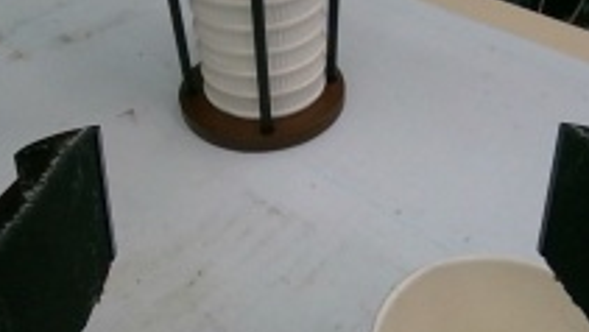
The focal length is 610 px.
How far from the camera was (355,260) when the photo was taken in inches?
11.78

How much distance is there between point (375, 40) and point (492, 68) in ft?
0.283

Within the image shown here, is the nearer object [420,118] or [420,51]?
[420,118]

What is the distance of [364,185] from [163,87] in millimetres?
164

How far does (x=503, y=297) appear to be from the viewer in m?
0.189

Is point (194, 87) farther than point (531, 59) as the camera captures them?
No

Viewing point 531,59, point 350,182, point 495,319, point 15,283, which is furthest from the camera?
point 531,59

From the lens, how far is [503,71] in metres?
0.418

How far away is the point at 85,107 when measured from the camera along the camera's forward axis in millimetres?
405

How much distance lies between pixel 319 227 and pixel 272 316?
60mm

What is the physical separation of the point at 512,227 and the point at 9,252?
283 mm

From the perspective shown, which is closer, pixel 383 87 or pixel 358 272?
pixel 358 272

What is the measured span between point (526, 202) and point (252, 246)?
0.484 feet

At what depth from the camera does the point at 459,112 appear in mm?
385

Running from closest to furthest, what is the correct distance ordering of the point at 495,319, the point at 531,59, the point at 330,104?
the point at 495,319
the point at 330,104
the point at 531,59

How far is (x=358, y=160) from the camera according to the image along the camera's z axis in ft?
1.162

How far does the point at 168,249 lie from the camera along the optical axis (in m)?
0.308

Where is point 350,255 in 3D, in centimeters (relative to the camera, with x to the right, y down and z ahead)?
(2.8, 4.5, 30.2)

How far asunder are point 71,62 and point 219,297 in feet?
0.817

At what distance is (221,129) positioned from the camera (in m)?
0.364

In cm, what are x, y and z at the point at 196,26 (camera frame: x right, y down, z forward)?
(-5.6, -7.9, 34.7)

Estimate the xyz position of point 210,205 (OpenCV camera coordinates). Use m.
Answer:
(-0.046, 0.022, 0.331)

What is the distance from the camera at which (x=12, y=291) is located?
72mm
